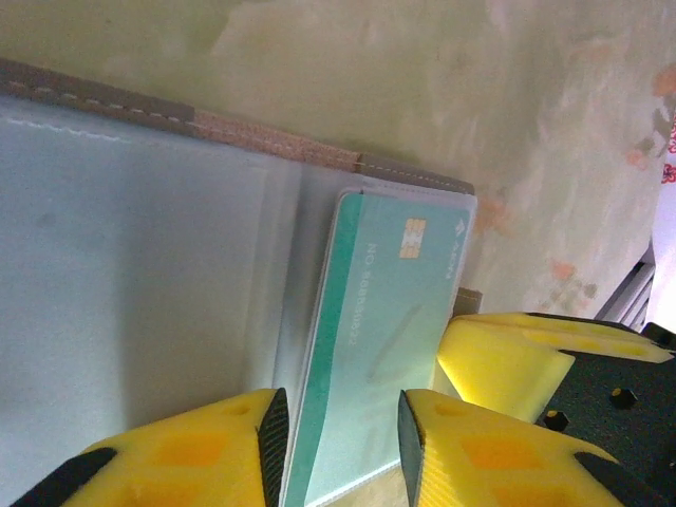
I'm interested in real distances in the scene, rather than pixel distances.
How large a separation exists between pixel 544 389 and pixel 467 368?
24 millimetres

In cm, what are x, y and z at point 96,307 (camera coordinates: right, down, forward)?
(-4.1, 0.9, 7.1)

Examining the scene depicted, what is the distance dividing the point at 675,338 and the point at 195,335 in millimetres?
166

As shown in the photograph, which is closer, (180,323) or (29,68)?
(29,68)

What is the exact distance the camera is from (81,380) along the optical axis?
0.232ft

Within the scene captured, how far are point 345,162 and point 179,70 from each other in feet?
0.150

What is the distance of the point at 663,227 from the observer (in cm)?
44.9

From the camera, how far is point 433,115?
0.418ft

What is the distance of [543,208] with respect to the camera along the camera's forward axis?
0.671 feet

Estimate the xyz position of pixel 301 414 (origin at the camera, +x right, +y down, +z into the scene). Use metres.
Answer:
(-0.009, 0.040, 0.104)

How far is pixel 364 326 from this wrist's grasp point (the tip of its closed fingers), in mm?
19

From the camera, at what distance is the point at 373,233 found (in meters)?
0.102

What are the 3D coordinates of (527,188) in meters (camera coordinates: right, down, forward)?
(0.086, -0.029, 0.187)

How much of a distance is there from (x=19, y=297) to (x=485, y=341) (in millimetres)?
117

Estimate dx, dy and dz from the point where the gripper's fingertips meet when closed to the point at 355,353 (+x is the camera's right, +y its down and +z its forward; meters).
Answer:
(0.004, -0.003, 0.015)

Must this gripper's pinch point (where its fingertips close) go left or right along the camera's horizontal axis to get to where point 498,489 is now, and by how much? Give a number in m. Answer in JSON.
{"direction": "right", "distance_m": 0.021}

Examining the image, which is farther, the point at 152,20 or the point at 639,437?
the point at 639,437

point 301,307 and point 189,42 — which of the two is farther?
point 301,307

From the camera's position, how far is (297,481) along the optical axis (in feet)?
0.356

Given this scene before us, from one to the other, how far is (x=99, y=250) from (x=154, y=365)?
0.082 ft

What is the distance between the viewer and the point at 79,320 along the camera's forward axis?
0.069m

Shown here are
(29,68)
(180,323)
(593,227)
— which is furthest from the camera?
(593,227)

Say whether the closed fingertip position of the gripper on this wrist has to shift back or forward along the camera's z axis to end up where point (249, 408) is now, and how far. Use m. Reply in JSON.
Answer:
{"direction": "back", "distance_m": 0.017}

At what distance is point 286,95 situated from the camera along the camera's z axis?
90mm

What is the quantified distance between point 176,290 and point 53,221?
0.025 m

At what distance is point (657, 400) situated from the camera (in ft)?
0.348

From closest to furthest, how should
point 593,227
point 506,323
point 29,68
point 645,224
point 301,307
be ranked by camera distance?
1. point 29,68
2. point 301,307
3. point 506,323
4. point 593,227
5. point 645,224
